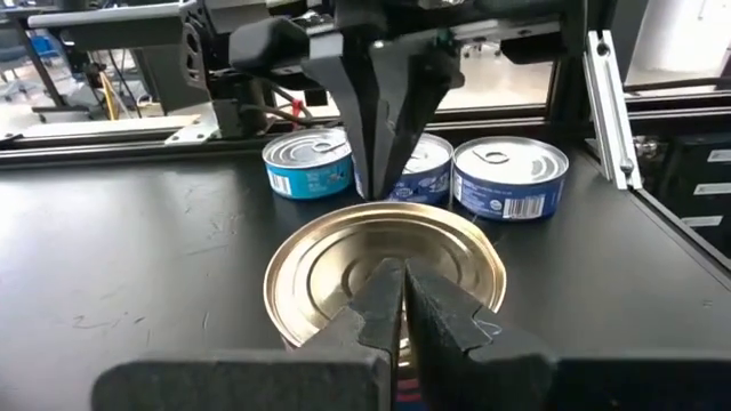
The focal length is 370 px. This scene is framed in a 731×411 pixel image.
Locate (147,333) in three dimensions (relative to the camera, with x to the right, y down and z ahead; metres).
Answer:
(-0.126, 0.071, 0.209)

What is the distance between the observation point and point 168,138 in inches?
16.77

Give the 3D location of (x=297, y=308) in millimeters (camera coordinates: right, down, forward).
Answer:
(-24, 34, 124)

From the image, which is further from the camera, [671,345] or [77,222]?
[77,222]

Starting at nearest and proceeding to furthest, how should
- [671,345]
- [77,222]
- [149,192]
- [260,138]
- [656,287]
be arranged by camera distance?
[671,345] < [656,287] < [77,222] < [149,192] < [260,138]

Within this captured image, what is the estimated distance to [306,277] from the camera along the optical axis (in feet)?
0.45

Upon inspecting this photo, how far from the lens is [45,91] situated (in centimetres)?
391.2

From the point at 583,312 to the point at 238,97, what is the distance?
0.37 meters

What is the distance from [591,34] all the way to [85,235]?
0.48 metres

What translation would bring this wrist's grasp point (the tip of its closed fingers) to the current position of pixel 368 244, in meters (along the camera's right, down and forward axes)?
(-0.010, -0.004, 0.042)

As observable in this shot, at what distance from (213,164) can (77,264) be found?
164mm

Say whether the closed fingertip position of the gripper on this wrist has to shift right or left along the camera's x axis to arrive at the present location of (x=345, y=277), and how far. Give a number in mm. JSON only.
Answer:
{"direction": "left", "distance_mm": 19}

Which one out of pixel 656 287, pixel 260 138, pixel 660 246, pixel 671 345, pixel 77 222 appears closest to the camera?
pixel 671 345

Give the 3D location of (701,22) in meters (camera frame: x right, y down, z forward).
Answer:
(2.593, -1.454, 2.858)

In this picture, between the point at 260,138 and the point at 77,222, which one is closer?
the point at 77,222

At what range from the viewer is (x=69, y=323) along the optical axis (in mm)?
220

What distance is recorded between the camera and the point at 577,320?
7.67 inches

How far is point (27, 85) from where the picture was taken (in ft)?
13.18

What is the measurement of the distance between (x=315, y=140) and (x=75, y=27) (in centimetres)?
66.2

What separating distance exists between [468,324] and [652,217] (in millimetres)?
274

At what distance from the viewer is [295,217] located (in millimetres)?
300

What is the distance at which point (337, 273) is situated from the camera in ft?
0.47

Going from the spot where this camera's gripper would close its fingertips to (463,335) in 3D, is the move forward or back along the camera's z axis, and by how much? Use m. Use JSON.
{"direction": "back", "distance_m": 0.047}

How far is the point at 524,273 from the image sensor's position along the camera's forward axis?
0.23 metres

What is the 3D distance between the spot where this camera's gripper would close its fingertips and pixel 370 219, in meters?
0.05

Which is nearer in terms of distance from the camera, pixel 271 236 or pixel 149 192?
pixel 271 236

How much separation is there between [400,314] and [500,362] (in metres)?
0.03
